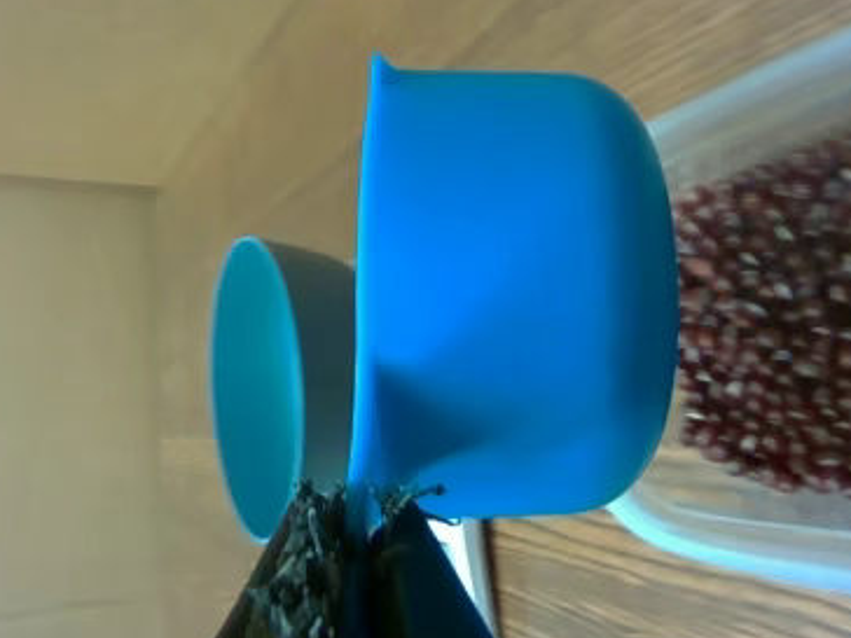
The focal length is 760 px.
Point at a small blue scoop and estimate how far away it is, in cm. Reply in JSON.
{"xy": [517, 260], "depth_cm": 11.0}
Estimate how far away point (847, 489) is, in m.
0.184
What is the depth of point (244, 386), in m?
0.495
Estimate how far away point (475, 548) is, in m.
0.383
